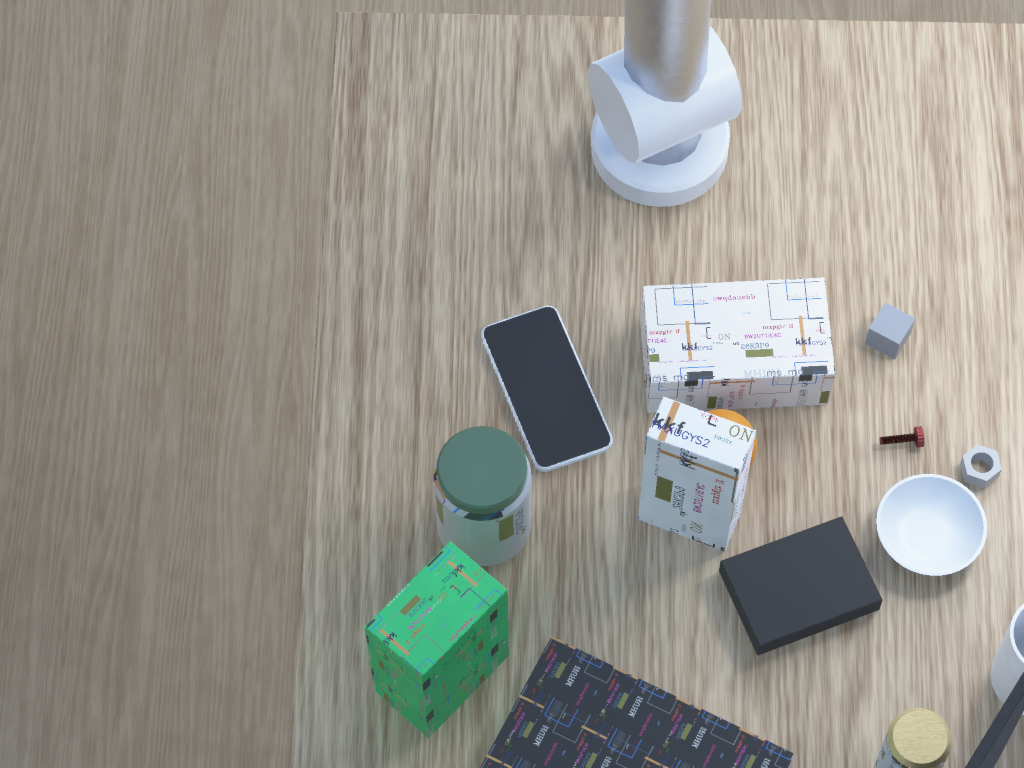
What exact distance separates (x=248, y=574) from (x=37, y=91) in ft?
2.43

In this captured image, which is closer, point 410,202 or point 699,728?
point 699,728

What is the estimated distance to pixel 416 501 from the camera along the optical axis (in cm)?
239.8

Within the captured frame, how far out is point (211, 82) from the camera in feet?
11.23

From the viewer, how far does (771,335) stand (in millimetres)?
2398

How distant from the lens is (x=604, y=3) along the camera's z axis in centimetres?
347.3

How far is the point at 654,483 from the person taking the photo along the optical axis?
230.4 cm

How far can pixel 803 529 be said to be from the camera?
2.38m

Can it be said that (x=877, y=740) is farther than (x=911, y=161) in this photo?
No

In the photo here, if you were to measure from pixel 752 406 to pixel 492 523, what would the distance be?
0.30 metres

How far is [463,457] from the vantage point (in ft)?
7.46

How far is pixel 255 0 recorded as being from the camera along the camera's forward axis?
136.94 inches

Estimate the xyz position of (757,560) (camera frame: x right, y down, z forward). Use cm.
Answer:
(21.9, 15.7, 234.3)

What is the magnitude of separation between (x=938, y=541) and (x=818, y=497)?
11.5 centimetres

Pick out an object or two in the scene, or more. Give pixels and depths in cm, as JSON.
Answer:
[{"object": "box", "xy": [737, 344], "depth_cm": 239.4}, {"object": "bowl", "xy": [931, 524], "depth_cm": 238.1}]

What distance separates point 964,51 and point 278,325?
40.28 inches

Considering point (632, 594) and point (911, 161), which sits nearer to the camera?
point (632, 594)

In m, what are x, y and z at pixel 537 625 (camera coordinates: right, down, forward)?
(0.023, 0.216, 2.345)
